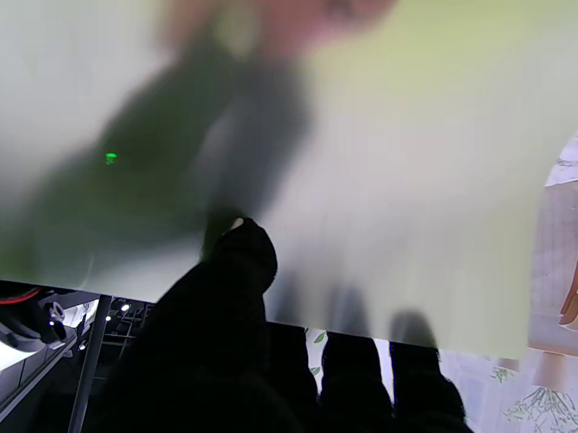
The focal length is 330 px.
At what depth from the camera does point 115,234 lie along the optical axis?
0.121 m

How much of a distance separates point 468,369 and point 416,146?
0.557 m

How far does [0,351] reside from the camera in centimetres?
12.2

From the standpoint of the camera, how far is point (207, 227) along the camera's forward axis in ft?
0.414

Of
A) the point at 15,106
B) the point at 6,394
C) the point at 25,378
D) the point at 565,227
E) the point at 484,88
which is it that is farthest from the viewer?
the point at 25,378

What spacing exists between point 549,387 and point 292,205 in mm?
537

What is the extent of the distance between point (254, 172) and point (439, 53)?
8.2 cm

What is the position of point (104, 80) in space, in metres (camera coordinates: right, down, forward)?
(-0.061, -0.045, 0.110)

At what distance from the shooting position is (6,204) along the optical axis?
11.2cm

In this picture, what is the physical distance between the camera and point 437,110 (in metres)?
0.132

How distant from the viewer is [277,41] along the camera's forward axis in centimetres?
11.7

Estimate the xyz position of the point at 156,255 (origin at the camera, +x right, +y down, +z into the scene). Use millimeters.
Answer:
(-50, 15, 124)

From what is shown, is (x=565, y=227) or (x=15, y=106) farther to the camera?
(x=565, y=227)

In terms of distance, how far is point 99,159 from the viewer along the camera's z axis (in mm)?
117

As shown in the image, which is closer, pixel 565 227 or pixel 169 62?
pixel 169 62

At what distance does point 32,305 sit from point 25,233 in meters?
0.034

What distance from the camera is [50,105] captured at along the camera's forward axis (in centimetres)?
10.9

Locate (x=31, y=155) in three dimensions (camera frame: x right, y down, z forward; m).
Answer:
(-0.088, -0.021, 0.112)

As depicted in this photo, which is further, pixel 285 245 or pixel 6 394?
pixel 6 394

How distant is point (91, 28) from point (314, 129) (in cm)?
8.0

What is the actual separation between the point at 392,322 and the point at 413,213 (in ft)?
0.148

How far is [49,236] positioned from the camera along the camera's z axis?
0.116m

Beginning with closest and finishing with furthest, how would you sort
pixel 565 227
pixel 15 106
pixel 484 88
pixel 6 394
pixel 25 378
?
pixel 15 106, pixel 484 88, pixel 565 227, pixel 6 394, pixel 25 378
